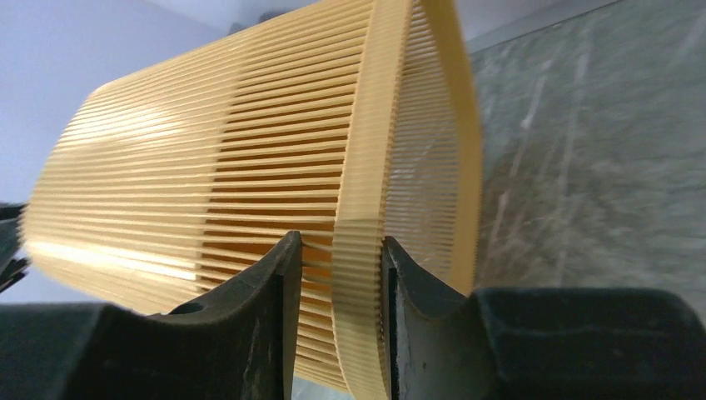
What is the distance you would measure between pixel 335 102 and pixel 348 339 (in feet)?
0.314

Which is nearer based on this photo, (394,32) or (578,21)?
(394,32)

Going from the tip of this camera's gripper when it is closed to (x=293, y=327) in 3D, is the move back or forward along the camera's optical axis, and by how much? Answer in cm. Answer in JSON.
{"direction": "back", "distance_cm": 3.3}

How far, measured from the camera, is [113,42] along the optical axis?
25.10 inches

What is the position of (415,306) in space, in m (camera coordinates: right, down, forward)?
(0.011, 0.022, 0.074)

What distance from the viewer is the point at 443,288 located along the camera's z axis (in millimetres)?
89

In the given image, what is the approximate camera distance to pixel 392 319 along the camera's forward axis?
0.354 feet

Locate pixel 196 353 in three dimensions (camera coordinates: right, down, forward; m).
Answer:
(-0.023, 0.022, 0.051)

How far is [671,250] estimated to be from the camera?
0.196 metres

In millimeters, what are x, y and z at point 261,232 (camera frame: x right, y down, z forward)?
(-42, 15, 154)

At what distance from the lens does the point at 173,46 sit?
0.673 metres

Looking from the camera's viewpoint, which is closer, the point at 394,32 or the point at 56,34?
the point at 394,32

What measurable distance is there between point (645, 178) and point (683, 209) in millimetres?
28

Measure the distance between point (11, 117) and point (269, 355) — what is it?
779 millimetres

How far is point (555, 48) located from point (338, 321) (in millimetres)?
303

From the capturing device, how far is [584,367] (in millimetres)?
30

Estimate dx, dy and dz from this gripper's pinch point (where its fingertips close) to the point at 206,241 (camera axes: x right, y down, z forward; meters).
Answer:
(-0.066, 0.001, 0.019)

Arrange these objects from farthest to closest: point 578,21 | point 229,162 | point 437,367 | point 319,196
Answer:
point 578,21
point 229,162
point 319,196
point 437,367

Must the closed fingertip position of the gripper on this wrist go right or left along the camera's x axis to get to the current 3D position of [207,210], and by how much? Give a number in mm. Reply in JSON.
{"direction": "left", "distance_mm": 67}

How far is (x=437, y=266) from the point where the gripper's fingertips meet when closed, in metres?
0.183

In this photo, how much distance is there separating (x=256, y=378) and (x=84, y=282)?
0.718 feet

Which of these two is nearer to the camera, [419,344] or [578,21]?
[419,344]

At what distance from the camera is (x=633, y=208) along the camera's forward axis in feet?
0.718

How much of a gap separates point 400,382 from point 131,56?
2.513 ft

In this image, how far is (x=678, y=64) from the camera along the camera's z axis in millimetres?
216

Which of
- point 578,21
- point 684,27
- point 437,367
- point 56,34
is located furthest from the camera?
point 56,34

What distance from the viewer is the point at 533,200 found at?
11.36 inches
